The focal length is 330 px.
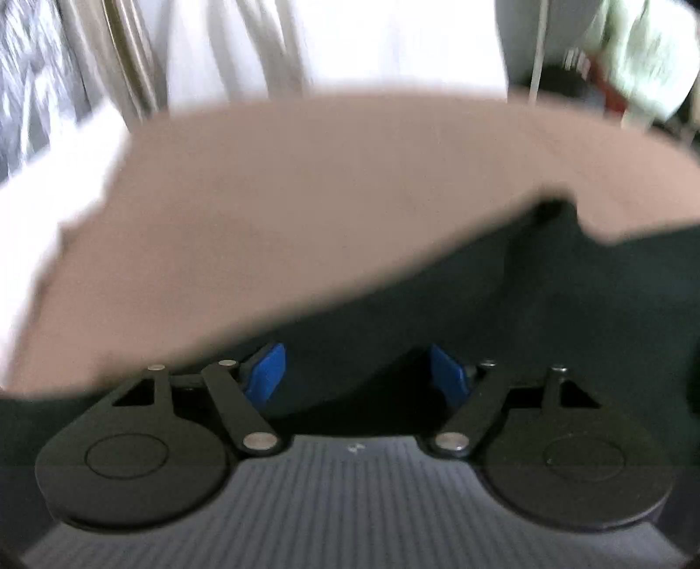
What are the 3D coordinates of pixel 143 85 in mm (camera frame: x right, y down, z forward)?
(-755, -725, 818)

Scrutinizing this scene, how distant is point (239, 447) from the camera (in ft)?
0.198

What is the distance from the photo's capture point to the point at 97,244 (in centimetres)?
29.4

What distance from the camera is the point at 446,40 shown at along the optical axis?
1.612ft

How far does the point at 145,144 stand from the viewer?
42.7 cm

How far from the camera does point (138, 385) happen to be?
8.0 cm

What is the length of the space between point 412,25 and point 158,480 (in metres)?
0.712

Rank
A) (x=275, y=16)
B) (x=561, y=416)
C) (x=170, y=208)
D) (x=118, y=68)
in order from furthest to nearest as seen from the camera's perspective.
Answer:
(x=118, y=68) → (x=275, y=16) → (x=170, y=208) → (x=561, y=416)

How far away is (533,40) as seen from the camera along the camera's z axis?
556mm

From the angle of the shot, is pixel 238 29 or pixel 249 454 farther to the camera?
pixel 238 29

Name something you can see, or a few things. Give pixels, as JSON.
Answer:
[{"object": "dark garment", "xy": [546, 307]}]

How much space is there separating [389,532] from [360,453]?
0.065 ft

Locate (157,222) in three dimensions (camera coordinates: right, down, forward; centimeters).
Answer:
(-21.4, -7.1, 30.4)

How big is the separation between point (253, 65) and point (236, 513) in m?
0.788

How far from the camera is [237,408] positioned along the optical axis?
74 millimetres

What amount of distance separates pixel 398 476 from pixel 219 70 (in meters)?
0.868

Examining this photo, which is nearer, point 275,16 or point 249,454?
point 249,454

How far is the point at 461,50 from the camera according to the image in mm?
502
